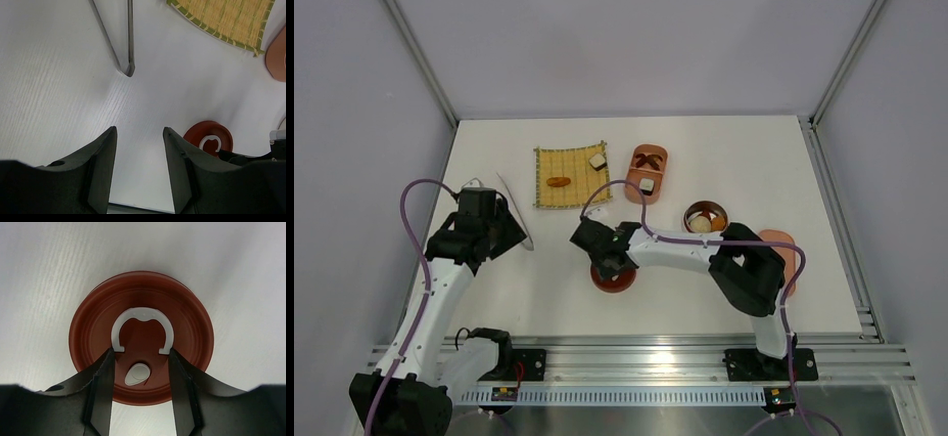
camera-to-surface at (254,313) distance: 16.4 cm.
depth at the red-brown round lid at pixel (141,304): 14.1 cm.
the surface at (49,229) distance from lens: 12.9 cm.
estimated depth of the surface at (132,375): 15.6 cm.
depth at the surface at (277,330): 17.2 cm.
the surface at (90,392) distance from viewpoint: 7.6 cm.
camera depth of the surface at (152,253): 14.0 cm.
